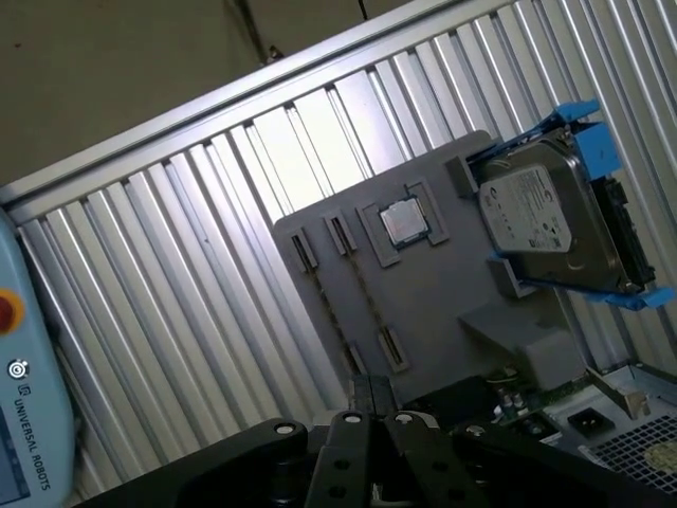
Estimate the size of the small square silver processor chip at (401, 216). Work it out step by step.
Physical size ≈ 3.5 cm
Opposite edges: (396, 202), (411, 240)
Size in pixels = √((411 − 396)² + (240 − 202)²) = 41 px
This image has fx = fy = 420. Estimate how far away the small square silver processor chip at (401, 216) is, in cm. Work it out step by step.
Depth = focal length × physical size / size in pixels = 420 × 3.5 / 41 = 35.9 cm
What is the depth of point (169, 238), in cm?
36.8
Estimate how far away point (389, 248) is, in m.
0.357
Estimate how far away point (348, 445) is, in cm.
9.8
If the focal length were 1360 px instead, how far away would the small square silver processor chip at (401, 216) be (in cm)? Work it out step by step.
Depth = focal length × physical size / size in pixels = 1360 × 3.5 / 41 = 116.1 cm
